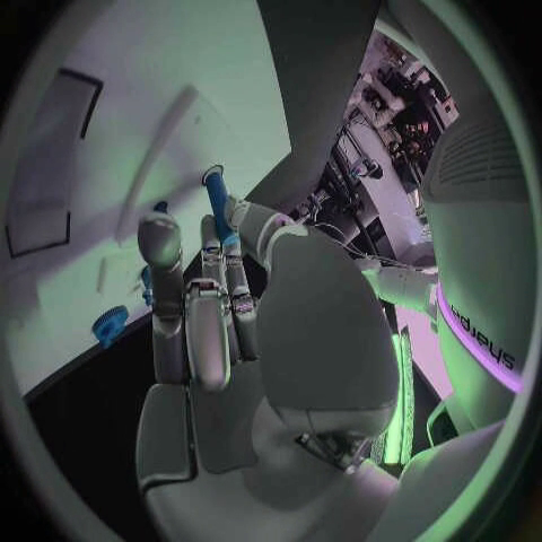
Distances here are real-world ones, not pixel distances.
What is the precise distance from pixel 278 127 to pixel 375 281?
46.4 centimetres

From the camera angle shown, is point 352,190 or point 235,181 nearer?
point 235,181

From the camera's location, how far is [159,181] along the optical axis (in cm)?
8.3

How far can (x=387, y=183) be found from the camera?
2056mm

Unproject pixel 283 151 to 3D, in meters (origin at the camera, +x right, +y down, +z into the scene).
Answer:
(0.022, -0.131, 0.188)

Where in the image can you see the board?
(112, 136)

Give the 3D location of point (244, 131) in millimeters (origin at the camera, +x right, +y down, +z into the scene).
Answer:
(-20, -96, 111)

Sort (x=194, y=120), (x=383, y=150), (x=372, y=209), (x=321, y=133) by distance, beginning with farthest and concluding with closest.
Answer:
(x=383, y=150), (x=372, y=209), (x=321, y=133), (x=194, y=120)

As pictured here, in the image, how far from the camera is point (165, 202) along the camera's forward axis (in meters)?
0.10

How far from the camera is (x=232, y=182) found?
15.9cm

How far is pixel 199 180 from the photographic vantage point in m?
0.11

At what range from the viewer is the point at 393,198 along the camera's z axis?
82.46 inches

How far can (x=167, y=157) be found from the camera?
75 millimetres

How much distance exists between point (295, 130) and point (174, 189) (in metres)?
0.15

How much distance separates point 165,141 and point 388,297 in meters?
0.55

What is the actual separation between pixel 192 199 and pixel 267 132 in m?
0.09

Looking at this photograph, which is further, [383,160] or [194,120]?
[383,160]

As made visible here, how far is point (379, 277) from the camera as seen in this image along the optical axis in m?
0.40
